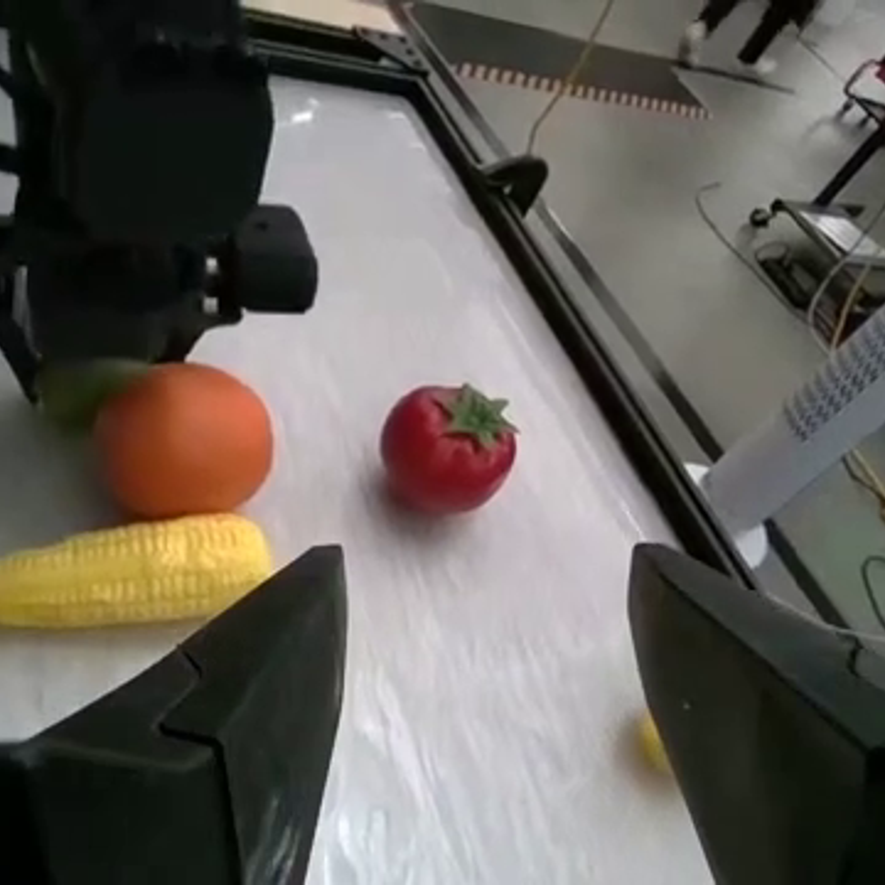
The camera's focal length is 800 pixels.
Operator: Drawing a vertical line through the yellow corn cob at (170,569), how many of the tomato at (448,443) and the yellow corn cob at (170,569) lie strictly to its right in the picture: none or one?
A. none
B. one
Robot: B
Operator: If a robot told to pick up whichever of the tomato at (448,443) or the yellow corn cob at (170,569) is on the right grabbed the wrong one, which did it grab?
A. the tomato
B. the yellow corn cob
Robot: B
